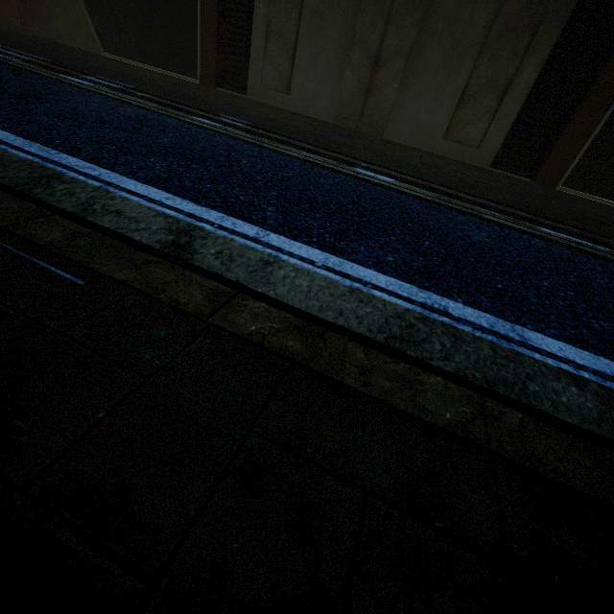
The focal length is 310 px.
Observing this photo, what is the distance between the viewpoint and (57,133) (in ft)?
10.1

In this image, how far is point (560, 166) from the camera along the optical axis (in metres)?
8.05

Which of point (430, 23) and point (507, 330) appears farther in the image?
point (430, 23)

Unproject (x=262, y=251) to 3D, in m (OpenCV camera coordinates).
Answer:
(-0.30, -0.37, 2.04)

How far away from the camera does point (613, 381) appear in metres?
1.72

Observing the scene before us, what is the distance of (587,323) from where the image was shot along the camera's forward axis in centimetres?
223

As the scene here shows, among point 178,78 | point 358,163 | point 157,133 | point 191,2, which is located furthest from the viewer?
point 178,78

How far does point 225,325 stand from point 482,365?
4.31ft

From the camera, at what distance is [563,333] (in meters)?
2.04

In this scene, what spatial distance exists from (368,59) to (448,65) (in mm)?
2073

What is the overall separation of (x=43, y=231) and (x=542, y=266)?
4.01 meters

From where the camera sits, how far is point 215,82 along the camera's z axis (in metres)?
10.2

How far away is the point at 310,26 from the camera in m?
8.51

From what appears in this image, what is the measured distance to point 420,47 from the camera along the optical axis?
7906 mm

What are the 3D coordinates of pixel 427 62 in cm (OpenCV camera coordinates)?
(314, -636, 800)

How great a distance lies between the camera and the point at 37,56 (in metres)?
7.07

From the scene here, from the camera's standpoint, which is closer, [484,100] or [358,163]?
[358,163]

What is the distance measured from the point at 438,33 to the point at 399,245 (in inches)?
331

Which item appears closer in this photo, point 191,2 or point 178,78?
point 191,2

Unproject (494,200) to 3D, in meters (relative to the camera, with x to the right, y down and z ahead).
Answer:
(3.10, -1.77, 5.08)

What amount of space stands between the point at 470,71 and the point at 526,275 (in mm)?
7920

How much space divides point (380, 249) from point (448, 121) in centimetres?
823

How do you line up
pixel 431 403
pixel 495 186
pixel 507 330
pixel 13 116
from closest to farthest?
pixel 431 403
pixel 507 330
pixel 13 116
pixel 495 186
